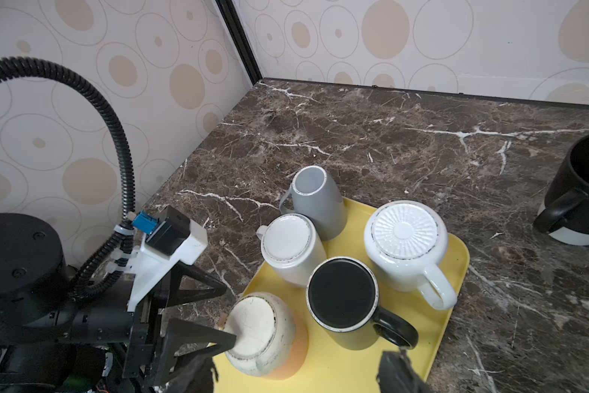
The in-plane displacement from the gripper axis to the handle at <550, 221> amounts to 27.7 cm to the right and 3.4 cm down.
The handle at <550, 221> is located 33.2 cm from the end effector's fingertips.
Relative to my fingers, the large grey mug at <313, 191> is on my right.
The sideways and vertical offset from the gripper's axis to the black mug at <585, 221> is 32.2 cm to the right and 3.7 cm down.
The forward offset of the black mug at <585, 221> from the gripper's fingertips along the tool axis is 18.4 cm.
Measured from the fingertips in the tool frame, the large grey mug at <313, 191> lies 2.8 cm to the right, 3.9 cm down and 27.8 cm forward.
